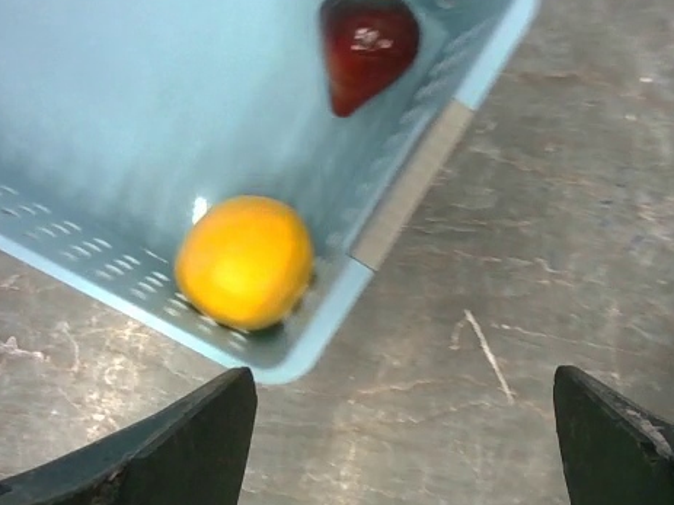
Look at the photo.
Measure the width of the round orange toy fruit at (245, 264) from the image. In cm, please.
~5.5 centimeters
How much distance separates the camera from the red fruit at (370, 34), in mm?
~258 millimeters
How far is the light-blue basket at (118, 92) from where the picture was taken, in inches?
~10.8 inches
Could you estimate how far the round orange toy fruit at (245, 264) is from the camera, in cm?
~24.3 centimeters
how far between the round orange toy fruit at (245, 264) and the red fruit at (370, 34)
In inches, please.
~4.7 inches
